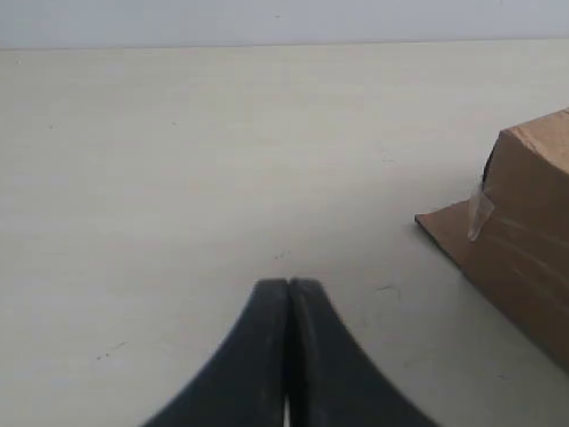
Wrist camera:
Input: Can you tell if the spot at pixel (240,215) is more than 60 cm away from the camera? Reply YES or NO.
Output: NO.
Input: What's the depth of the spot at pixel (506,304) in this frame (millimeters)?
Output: 331 mm.
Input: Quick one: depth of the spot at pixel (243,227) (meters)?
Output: 0.403 m.
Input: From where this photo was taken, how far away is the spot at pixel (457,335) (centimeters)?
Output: 32.6 cm.
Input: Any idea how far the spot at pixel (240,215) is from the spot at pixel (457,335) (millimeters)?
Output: 170 mm.
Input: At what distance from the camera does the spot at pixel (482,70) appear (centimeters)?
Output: 58.6 cm.
